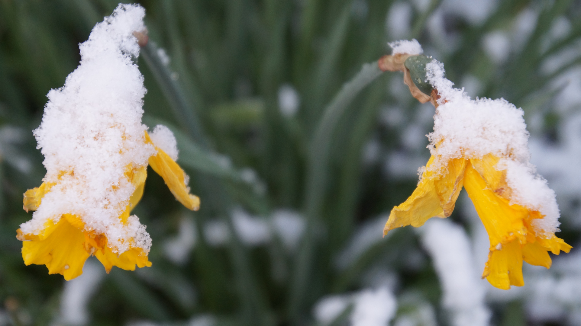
camera to the green flower stem at (321,180) distance pls
Measure in cm. Use a full sentence.
Relative to the camera, the green flower stem at (321,180) sits at a depth of 14.5 cm.

